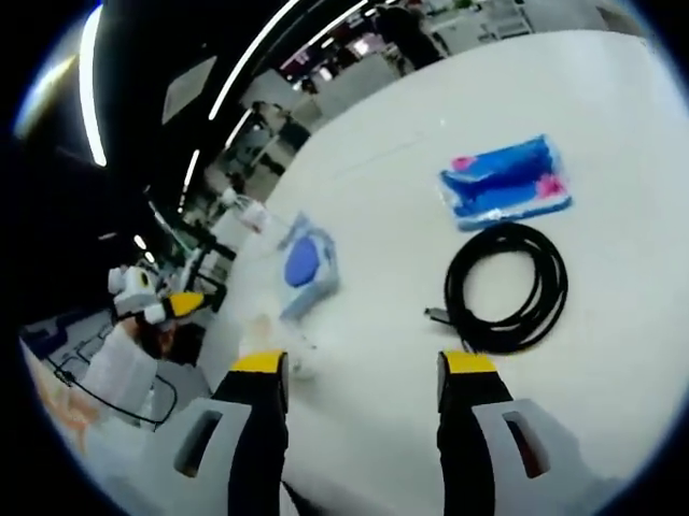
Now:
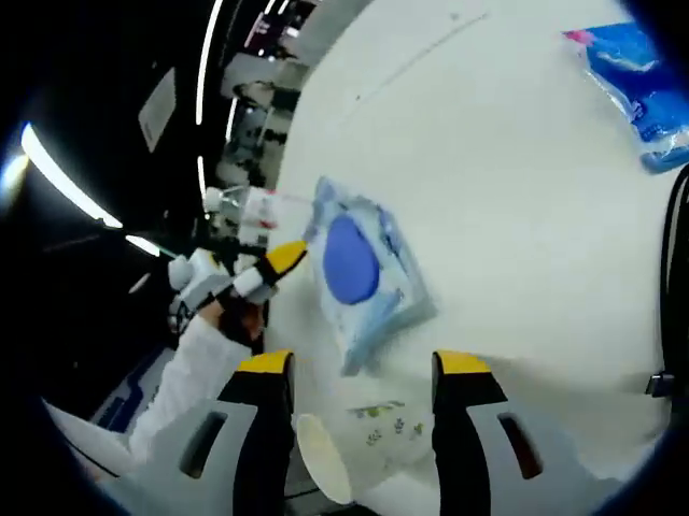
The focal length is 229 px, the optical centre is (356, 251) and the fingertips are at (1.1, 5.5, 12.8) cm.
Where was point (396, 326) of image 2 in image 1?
[316, 297]
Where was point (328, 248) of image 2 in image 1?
[291, 254]
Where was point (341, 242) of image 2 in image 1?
[301, 251]
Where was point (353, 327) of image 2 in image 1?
[291, 298]
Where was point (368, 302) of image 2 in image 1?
[305, 286]
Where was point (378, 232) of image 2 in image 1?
[323, 248]
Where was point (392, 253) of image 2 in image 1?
[327, 258]
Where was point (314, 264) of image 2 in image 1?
[278, 263]
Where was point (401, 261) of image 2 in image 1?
[330, 263]
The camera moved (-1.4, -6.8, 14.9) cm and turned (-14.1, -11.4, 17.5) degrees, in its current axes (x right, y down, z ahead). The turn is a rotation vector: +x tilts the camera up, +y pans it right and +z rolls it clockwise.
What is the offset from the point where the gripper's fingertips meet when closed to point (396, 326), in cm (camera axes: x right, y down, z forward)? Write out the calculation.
Same point in image 1: (316, 297)
Lens distortion: small
With the camera's turn undone = (316, 297) rotated by (14.1, 11.4, -17.5) degrees = (369, 243)
Parallax in y = 243 − 326 = -83 px
Pixels from centre = 243 − 251 = -8 px
Depth = (focal length × move down − pixels from centre × move ahead) ÷ parallax = (229 × (-6.8) − (-8) × 14.9) ÷ (-83) = (-1557.2 − (-119.2)) ÷ (-83) = -1438 ÷ (-83) = 17.3 cm
Right of the camera ≈ 3.1 cm
Down from the camera ≈ 6.0 cm
From the fingertips = (right, down, depth) − fingertips = (3.1, 6.0, 17.3) − (1.1, 5.5, 12.8) = (2.0, 0.5, 4.5) cm
Between the fingers? no
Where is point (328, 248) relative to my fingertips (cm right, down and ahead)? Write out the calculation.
Same point in image 1: (291, 254)
Lens distortion: small
With the camera's turn undone = (291, 254) rotated by (14.1, 11.4, -17.5) degrees = (332, 211)
Parallax in y = 211 − 248 = -37 px
Pixels from centre = 211 − 251 = -40 px
Depth = (focal length × move down − pixels from centre × move ahead) ÷ parallax = (229 × (-6.8) − (-40) × 14.9) ÷ (-37) = (-1557.2 − (-596)) ÷ (-37) = -961.2 ÷ (-37) = 26.0 cm
Right of the camera = (x − centre x) × depth ÷ focal length = (328 − 356) × 26.0 ÷ 229 = -3.2 cm
Down from the camera = (y − centre y) × depth ÷ focal length = (248 − 251) × 26.0 ÷ 229 = -0.3 cm
From the fingertips = (right, down, depth) − fingertips = (-3.2, -0.3, 26.0) − (1.1, 5.5, 12.8) = (-4.3, -5.8, 13.2) cm
Between the fingers? no
